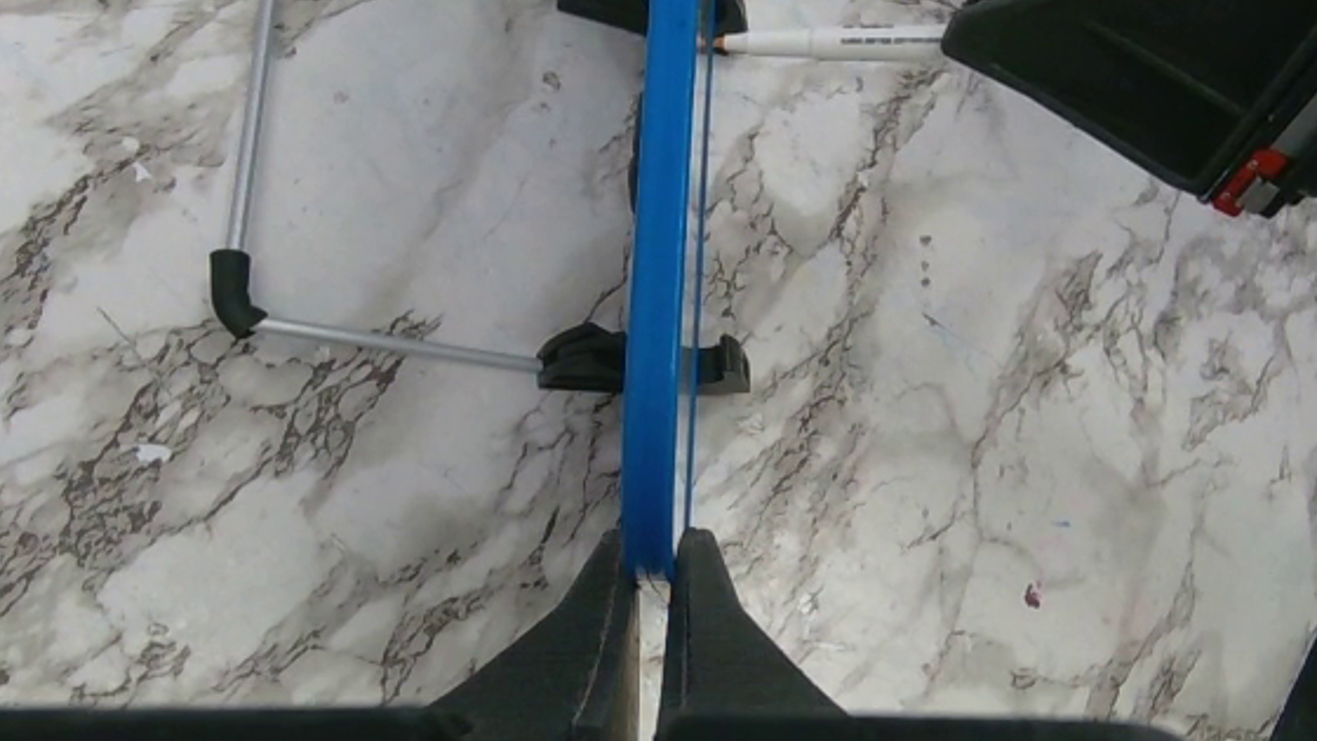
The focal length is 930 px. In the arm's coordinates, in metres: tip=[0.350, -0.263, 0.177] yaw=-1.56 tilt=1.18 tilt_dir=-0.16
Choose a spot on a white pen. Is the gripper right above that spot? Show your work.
White pen: pixel (845, 45)
Spot straight below the gripper: (491, 618)
Offset right in the picture ≈ 0.078 m
Offset up in the picture ≈ 0.163 m
Picture right, in the arm's axes = (cos(yaw), sin(yaw)) = (cos(-1.56), sin(-1.56)) = (0.011, -1.000)
Picture up, in the arm's axes = (-sin(yaw), cos(yaw)) = (1.000, 0.011)
Move = offset right × picture right + offset up × picture up = 0.078 × (0.011, -1.000) + 0.163 × (1.000, 0.011) = (0.164, -0.076) m
Goal = tip + move = (0.350, -0.263) + (0.164, -0.076) = (0.514, -0.339) m
Length of the move = √(0.164² + (-0.076)²) = 0.181 m
Lined up (within 0.02 m)? 0.181 ≥ 0.02, so no
